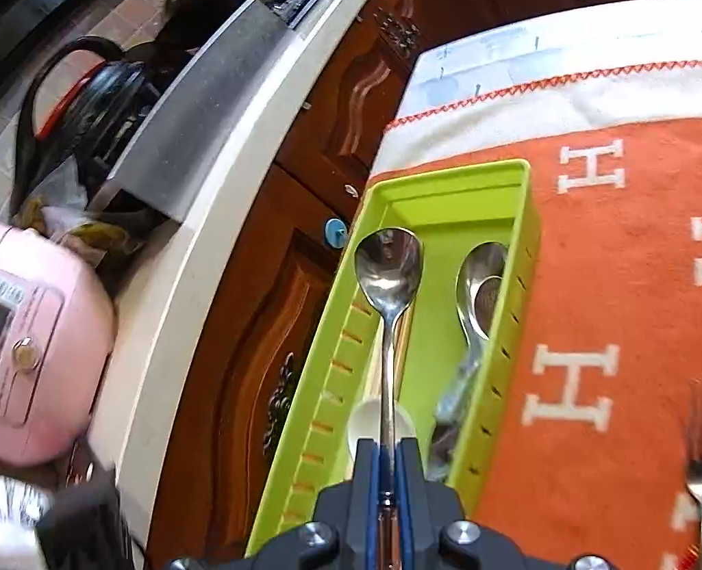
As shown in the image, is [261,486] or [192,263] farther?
[261,486]

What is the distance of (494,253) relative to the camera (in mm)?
231

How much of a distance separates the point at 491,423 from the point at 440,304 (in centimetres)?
9.3

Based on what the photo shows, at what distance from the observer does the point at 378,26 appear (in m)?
0.61

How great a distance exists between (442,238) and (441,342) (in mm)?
78

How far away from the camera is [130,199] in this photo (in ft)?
1.29

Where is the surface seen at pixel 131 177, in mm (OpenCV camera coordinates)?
(-206, -106, 346)

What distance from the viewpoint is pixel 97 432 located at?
32.6cm

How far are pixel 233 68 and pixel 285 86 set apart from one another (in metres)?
0.08

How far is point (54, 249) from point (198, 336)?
0.20m

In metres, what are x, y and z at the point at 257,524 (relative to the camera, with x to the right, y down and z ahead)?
(-0.058, 0.138, 0.212)

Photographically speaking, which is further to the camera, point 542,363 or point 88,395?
point 88,395

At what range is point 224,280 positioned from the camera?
377 mm

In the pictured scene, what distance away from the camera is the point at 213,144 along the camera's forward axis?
0.42m

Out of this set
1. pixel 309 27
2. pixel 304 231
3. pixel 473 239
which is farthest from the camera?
pixel 309 27

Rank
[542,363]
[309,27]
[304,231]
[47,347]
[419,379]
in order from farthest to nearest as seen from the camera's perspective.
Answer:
[309,27], [304,231], [47,347], [419,379], [542,363]

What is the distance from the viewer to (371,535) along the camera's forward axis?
0.248ft

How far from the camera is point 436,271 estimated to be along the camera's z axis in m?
0.28

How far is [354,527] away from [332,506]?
0.01m

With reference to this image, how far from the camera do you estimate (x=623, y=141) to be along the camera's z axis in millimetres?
227

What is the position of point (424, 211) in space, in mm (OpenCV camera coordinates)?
(51, -52, 290)

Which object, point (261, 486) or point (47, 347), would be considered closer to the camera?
point (47, 347)

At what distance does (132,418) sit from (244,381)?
0.423 feet
